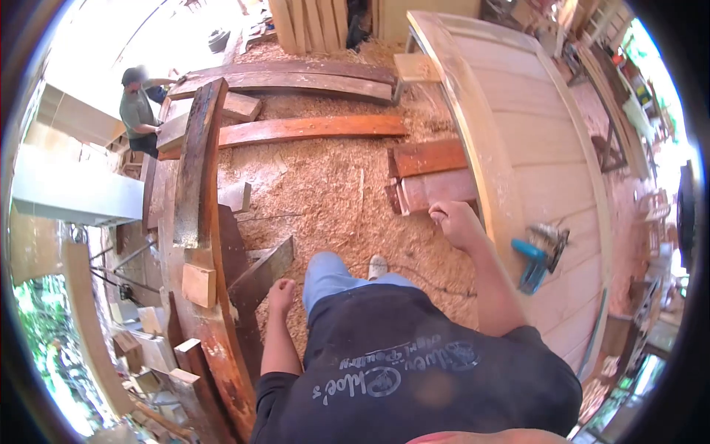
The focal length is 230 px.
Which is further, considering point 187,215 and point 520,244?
point 187,215

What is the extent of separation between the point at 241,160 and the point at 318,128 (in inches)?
25.04

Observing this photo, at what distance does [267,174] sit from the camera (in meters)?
1.53

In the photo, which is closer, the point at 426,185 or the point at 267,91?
the point at 426,185

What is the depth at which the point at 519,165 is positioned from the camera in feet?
1.98

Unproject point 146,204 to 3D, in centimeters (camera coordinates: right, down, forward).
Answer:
(-276.1, -14.8, 209.9)

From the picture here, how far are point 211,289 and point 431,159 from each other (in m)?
1.08

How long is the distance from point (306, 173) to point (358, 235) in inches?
21.66

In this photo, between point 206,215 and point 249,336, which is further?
point 249,336

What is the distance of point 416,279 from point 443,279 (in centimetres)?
17.9

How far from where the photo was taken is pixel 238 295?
0.73 meters

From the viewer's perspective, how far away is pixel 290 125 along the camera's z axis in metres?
1.45

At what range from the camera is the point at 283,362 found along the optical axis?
382mm

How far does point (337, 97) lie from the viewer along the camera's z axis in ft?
5.07

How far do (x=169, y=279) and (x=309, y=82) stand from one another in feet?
5.09

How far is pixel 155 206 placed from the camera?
2171mm

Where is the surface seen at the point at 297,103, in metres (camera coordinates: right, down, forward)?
(-0.423, -0.854, 1.550)

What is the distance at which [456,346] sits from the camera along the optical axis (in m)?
0.21

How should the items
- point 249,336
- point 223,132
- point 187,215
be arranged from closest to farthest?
point 187,215 < point 249,336 < point 223,132

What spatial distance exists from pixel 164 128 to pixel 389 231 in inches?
80.68

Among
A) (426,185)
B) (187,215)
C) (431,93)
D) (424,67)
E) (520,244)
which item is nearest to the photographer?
(520,244)

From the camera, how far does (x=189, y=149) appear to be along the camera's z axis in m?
0.65

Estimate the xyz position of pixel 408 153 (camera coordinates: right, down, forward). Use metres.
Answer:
(0.274, -0.299, 1.062)
